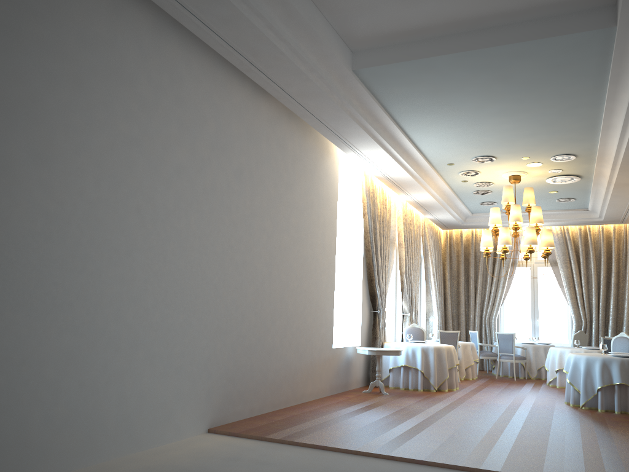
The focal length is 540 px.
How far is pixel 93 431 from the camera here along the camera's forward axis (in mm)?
4524

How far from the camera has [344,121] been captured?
25.7 feet

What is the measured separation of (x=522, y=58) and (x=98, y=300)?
5.27 m

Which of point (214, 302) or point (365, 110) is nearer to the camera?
point (214, 302)

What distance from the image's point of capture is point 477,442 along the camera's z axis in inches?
228

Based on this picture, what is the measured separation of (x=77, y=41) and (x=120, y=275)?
199cm

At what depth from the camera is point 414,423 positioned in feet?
22.2

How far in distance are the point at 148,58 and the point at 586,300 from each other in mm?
13242

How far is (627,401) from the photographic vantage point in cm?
832

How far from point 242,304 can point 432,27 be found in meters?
3.92

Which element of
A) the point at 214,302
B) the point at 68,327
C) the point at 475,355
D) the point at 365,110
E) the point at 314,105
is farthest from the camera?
the point at 475,355

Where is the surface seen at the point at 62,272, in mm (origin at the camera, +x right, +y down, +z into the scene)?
(-1983, 288, 4294)

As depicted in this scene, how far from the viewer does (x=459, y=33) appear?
629 cm

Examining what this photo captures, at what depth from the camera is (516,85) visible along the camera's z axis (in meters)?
7.03

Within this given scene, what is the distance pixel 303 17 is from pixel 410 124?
3.44 m

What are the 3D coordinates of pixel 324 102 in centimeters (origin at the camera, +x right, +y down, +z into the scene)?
(13, -176, 718)

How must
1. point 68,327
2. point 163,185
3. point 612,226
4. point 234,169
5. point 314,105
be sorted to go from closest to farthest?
1. point 68,327
2. point 163,185
3. point 234,169
4. point 314,105
5. point 612,226

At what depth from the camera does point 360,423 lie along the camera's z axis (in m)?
6.66

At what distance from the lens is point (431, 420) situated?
23.2 feet

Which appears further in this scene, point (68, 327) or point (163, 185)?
point (163, 185)

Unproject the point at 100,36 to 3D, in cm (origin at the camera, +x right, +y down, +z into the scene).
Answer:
(-185, -172, 471)

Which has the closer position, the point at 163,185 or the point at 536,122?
the point at 163,185

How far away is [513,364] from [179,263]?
9909 millimetres
